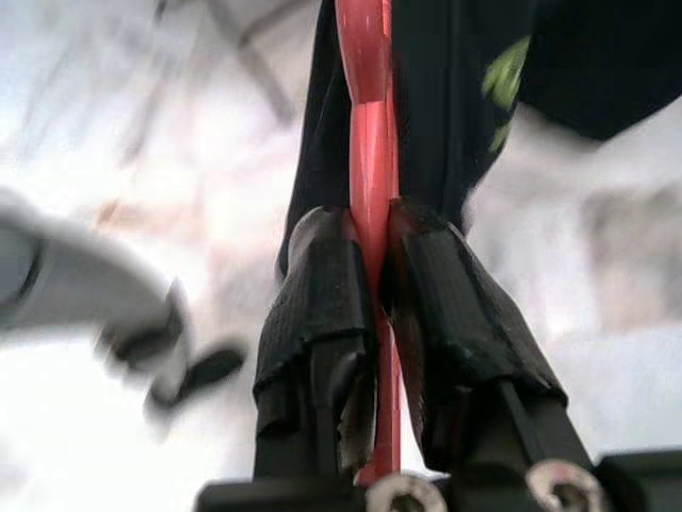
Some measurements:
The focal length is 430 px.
The camera is separated from pixel (58, 92) by 40 inches.
From the lens, pixel (181, 225) is about 34 inches away.
distance from pixel (464, 248) to pixel (181, 225) is roughly 34 inches
